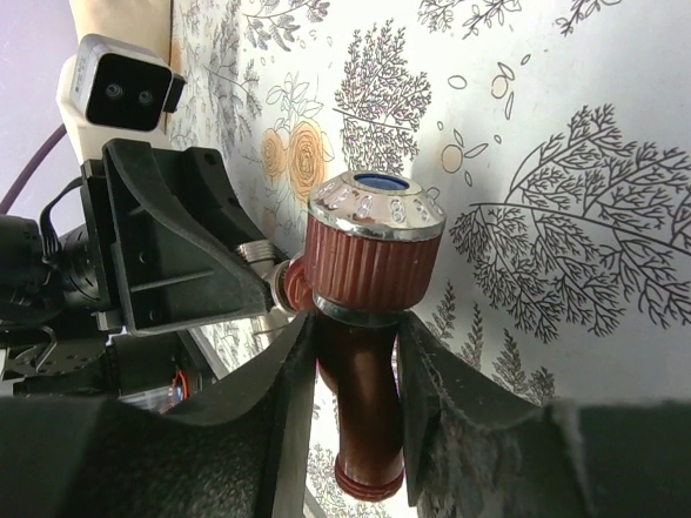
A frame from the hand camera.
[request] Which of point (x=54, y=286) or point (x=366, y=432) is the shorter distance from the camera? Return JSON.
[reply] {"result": "point (x=366, y=432)"}
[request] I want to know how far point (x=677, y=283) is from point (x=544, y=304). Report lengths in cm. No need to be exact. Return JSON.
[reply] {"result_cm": 3}
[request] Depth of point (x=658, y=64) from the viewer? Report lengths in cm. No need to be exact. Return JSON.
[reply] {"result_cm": 9}
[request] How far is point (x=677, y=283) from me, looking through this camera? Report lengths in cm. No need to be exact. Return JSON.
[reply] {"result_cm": 9}
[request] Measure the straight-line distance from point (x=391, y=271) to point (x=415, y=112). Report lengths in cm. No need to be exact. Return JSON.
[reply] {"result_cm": 7}
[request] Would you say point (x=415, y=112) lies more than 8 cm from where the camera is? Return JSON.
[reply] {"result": true}
